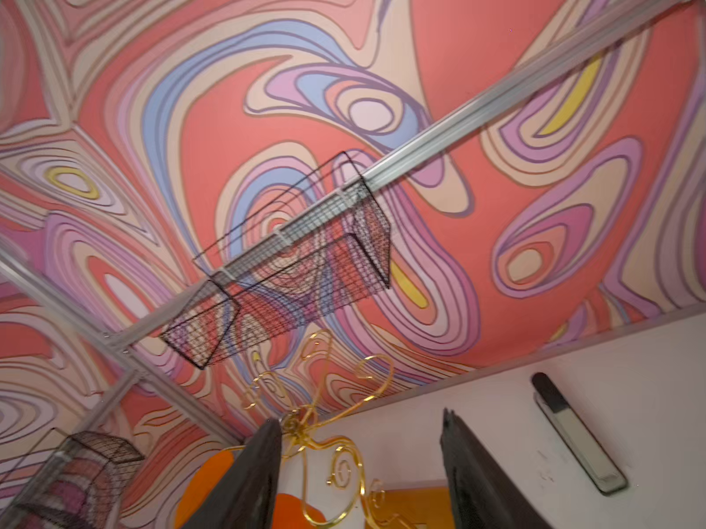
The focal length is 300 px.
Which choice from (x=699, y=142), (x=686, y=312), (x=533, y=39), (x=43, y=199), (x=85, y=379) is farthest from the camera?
(x=85, y=379)

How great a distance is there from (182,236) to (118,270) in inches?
8.14

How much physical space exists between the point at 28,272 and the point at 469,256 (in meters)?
0.975

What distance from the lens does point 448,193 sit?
1.568 ft

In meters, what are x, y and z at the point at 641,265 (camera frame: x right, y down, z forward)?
(0.472, 0.001, 0.478)

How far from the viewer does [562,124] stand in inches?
15.79

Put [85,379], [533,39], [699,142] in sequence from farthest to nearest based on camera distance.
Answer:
[85,379] > [699,142] > [533,39]

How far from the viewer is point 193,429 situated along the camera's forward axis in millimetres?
878

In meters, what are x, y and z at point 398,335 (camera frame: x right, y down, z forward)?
(0.098, 0.146, 0.649)

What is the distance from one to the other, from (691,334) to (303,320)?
0.675 m

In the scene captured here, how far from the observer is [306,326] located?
2.240ft

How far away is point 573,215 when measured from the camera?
0.459 m

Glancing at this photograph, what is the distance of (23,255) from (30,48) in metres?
0.444

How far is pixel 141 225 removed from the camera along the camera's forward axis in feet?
2.002

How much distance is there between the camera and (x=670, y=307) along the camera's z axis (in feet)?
1.662

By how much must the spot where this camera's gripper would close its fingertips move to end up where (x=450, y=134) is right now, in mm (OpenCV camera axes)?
(130, -213, 298)

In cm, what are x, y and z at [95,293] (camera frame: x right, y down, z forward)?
(-61.9, 6.6, 71.9)

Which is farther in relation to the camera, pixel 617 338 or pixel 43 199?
pixel 43 199

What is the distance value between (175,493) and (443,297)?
84.2 centimetres

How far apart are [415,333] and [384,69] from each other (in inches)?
18.30

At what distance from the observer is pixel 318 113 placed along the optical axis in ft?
1.487

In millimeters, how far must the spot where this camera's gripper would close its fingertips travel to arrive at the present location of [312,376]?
711

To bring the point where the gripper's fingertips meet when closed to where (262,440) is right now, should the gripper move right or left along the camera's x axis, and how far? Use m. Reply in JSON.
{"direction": "left", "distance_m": 0.025}

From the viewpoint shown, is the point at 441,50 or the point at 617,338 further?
the point at 617,338

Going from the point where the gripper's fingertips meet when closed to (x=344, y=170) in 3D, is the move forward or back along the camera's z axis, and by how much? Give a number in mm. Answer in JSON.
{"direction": "forward", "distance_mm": 395}

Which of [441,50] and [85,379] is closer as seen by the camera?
[441,50]

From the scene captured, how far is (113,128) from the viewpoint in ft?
1.700
